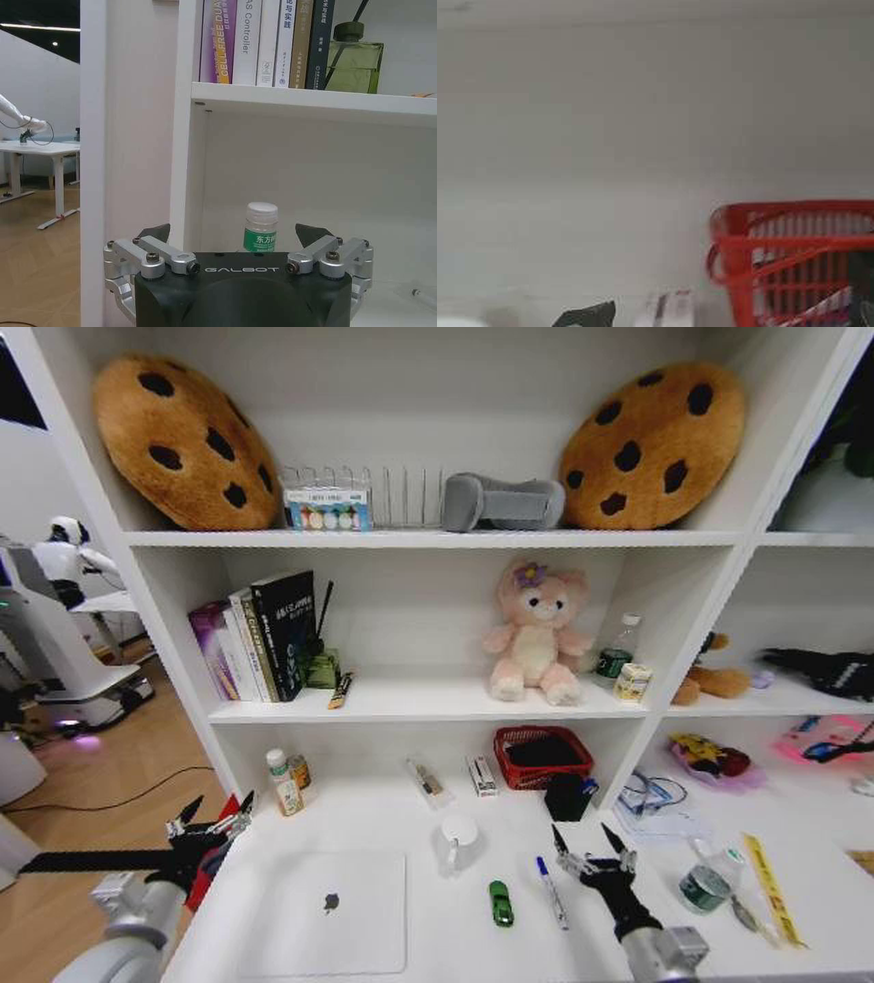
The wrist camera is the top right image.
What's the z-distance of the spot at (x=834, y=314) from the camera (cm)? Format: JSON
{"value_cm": 43.4}
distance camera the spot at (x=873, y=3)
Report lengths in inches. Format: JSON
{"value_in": 20.2}
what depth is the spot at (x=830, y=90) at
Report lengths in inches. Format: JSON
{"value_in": 22.9}
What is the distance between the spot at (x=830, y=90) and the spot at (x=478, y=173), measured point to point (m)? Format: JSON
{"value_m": 0.429}
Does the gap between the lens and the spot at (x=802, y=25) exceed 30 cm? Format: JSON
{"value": true}
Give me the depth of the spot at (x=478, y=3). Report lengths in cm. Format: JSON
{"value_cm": 50.4}
